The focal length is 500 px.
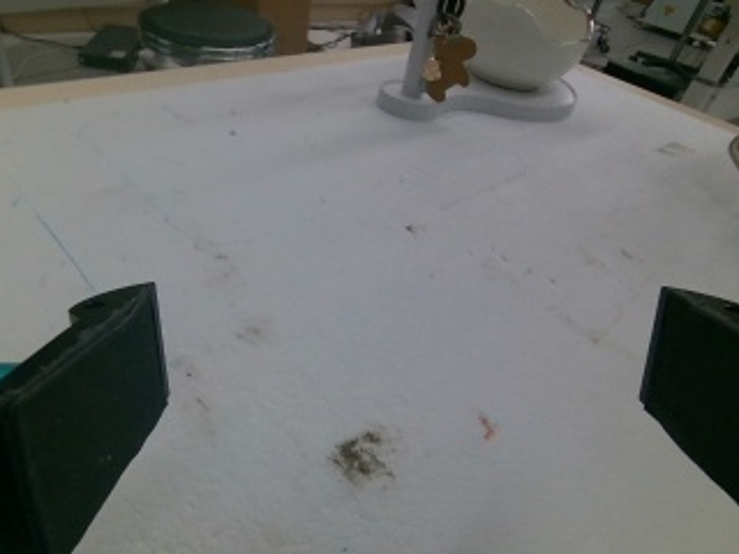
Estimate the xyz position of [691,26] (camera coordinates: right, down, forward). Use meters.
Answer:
(2.184, -1.703, 3.448)

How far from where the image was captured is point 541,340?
254mm

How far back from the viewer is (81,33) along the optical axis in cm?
214.5

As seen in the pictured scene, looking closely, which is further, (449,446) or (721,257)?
(721,257)

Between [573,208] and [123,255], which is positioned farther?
[573,208]

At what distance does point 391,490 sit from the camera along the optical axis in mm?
179

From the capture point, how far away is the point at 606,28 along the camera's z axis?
3737mm

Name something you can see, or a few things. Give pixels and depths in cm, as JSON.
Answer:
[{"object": "bowl", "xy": [523, 40], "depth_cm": 46.1}]

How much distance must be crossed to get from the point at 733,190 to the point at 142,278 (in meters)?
0.493

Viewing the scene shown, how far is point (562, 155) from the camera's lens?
445mm

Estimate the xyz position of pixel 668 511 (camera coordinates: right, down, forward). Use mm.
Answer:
(114, 90, 194)

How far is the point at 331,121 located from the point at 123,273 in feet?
0.761

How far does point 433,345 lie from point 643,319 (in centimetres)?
13.2

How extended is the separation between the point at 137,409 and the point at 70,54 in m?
2.407

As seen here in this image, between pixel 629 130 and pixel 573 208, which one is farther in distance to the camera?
pixel 629 130

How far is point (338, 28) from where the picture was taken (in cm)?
278.5

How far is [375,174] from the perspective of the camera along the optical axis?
0.356 m

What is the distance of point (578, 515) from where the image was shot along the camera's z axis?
18.5cm
